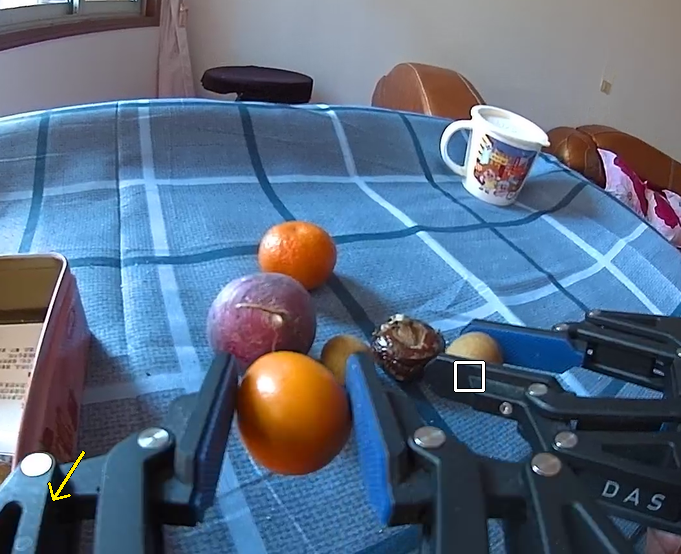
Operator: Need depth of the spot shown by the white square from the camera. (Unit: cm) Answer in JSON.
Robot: {"answer_cm": 14.2}
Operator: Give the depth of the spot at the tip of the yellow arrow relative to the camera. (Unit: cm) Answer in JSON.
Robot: {"answer_cm": 5.3}
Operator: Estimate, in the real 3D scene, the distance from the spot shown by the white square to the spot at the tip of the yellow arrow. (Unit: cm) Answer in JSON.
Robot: {"answer_cm": 13.7}
